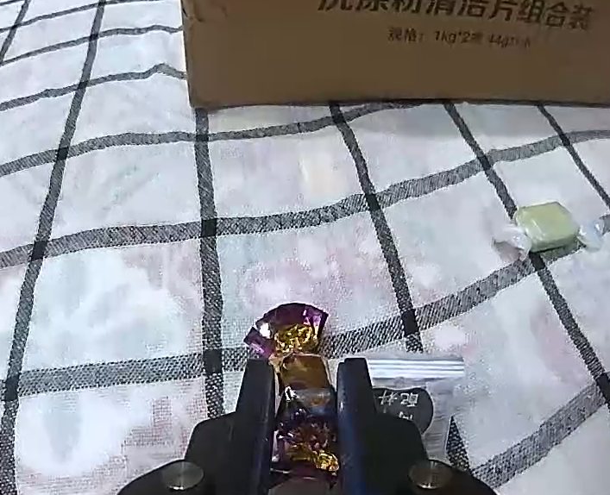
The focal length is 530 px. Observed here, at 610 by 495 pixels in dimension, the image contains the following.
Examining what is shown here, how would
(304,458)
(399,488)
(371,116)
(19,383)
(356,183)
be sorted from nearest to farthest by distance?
(399,488) < (304,458) < (19,383) < (356,183) < (371,116)

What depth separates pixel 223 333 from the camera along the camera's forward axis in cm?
15.5

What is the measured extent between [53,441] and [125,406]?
0.076ft

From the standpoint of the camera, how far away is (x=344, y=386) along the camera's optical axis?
4.23 inches

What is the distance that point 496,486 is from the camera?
0.128 meters

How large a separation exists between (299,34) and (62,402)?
0.523ft

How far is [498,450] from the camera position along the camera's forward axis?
0.442ft

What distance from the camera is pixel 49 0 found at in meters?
0.312

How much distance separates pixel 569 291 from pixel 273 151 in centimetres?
12.6

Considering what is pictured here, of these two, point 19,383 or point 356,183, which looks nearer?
point 19,383

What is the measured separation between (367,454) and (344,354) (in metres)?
0.068

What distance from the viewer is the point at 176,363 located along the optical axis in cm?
14.7

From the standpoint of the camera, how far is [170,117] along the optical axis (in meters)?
0.221

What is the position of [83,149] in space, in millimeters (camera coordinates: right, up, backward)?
(-93, 41, -206)

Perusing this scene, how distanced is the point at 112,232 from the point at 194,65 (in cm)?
7.7

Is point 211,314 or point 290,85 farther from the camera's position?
point 290,85

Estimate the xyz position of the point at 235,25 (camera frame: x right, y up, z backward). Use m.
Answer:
(-0.027, 0.086, -0.192)

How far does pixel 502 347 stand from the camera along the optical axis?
0.157 meters

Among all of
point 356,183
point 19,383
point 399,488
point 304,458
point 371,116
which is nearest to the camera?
point 399,488

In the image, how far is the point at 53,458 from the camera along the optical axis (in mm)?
124

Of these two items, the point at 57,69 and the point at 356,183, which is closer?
the point at 356,183

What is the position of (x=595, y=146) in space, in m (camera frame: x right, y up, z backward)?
(0.146, 0.051, -0.235)

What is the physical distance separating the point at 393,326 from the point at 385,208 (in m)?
0.051
